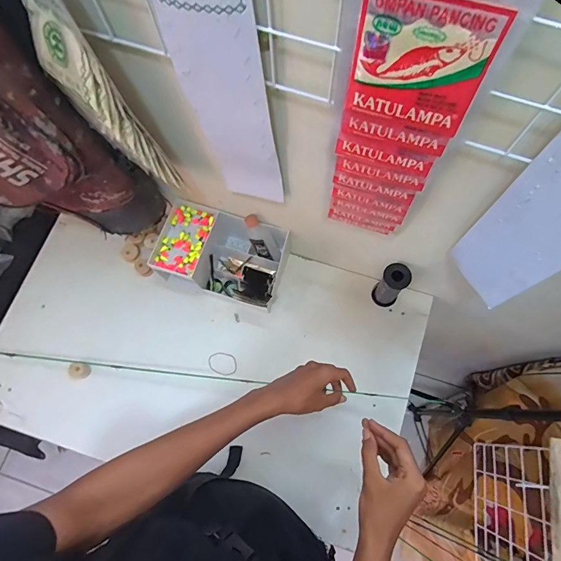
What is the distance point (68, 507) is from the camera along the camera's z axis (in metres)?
0.342

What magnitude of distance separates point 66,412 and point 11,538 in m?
0.503

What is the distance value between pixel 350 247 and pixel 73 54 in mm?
474

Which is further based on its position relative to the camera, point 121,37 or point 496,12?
point 121,37

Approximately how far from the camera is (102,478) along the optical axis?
14.87 inches

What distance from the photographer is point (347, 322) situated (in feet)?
2.460

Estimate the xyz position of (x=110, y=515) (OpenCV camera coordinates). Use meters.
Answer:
(-0.166, 0.231, 0.359)

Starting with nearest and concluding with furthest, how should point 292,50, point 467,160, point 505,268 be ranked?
point 292,50 < point 467,160 < point 505,268

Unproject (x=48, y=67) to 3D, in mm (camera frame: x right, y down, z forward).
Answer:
(-249, -228, 437)

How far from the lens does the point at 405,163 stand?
38.4cm

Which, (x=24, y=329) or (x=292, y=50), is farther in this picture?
(x=24, y=329)

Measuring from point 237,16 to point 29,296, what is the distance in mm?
714

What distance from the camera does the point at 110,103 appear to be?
430 millimetres

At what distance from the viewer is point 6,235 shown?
815mm

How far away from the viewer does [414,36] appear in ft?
0.908

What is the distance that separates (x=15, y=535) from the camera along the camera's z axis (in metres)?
0.295

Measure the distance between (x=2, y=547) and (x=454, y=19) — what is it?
49.4 centimetres

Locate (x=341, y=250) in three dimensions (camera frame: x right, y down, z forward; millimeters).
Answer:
(118, -56, 718)

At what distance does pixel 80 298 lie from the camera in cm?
81.9

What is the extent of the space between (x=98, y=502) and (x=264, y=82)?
0.441 m

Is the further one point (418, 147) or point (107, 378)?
point (107, 378)

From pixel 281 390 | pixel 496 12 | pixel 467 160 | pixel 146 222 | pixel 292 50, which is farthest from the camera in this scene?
pixel 146 222

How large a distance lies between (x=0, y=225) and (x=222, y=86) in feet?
2.150
